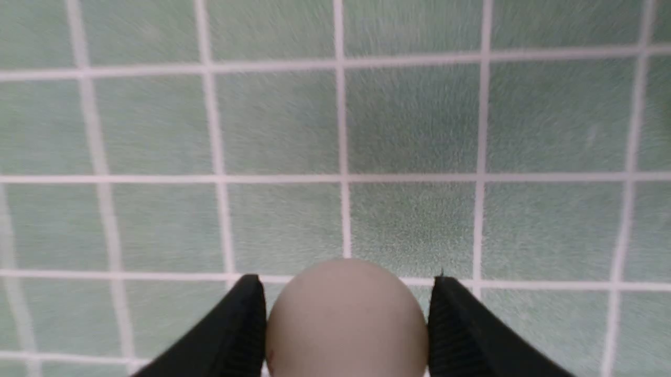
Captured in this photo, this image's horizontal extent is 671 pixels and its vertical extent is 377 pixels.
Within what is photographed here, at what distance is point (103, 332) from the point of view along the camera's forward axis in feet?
0.65

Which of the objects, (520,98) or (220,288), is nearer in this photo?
(520,98)

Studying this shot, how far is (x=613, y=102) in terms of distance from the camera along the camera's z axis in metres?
0.15

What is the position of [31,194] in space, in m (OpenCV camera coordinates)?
(-0.121, 0.000, 0.187)

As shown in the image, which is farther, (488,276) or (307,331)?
(488,276)

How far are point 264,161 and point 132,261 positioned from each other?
0.227 ft

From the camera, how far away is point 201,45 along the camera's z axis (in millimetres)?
164

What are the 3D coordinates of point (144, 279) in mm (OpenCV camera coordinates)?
(-77, 34, 189)

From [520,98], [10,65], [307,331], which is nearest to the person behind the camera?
[307,331]

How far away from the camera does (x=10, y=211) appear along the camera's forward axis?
0.19 meters

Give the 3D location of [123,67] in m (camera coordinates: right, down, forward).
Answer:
(-0.076, -0.046, 0.170)

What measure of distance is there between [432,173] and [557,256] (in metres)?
0.05

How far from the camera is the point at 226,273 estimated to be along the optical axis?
0.18 m

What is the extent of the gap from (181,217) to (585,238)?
0.15m

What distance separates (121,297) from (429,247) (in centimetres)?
12.5

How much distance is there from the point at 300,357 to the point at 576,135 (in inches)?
4.48

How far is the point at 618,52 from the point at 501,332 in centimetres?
10.8

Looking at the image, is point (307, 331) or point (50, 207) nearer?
point (307, 331)

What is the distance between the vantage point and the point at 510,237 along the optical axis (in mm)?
166

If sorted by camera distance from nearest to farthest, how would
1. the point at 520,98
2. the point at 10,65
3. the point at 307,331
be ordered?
1. the point at 307,331
2. the point at 520,98
3. the point at 10,65

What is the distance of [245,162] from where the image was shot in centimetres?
17.2

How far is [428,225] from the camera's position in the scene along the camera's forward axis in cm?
16.9

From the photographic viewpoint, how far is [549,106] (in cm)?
15.4
